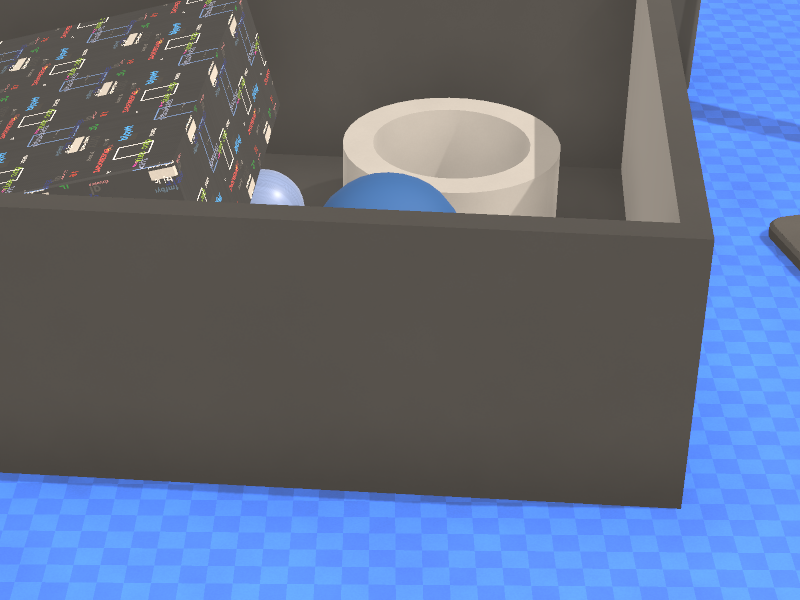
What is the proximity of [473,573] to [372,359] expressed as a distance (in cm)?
8.8

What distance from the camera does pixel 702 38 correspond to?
1.09 metres

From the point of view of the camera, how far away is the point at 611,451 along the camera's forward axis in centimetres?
66.5

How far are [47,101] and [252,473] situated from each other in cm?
21.5

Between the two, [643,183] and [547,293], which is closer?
[547,293]

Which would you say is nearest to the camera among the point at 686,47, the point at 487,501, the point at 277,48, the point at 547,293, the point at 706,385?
the point at 547,293

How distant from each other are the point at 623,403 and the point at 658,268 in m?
0.06

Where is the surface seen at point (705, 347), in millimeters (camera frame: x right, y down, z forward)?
(137, 21, 778)

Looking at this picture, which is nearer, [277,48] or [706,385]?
[706,385]

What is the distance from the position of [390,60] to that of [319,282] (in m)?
0.29

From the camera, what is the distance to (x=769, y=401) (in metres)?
0.74

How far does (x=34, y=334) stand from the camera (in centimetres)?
65.5

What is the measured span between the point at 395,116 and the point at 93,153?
0.632 ft

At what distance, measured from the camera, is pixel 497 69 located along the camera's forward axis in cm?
89.8

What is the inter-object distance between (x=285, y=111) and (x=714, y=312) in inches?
10.18

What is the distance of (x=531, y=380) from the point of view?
650mm

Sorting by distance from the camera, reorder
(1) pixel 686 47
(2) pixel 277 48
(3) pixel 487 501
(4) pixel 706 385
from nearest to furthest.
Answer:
(3) pixel 487 501, (4) pixel 706 385, (2) pixel 277 48, (1) pixel 686 47

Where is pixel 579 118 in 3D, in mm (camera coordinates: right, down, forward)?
(94, -95, 909)

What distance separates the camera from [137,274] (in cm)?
63.8

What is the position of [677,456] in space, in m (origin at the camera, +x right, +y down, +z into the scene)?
(0.106, 0.060, 0.664)

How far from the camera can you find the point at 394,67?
901 millimetres

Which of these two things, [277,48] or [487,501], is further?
[277,48]

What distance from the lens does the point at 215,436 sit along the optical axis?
0.67m
